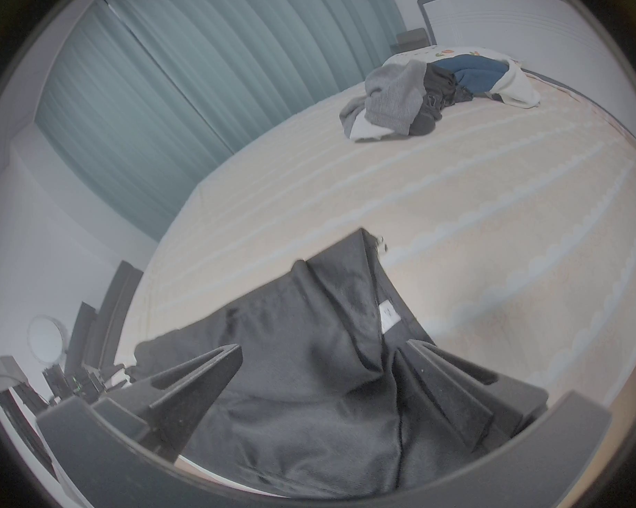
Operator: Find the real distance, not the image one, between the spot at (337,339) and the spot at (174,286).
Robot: 18.9in.
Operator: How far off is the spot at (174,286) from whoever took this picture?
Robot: 15.6in.
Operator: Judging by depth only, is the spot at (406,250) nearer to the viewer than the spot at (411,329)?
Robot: No.
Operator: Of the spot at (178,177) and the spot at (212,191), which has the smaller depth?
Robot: The spot at (212,191).
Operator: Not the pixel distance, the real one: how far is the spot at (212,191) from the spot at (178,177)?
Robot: 44.9in.
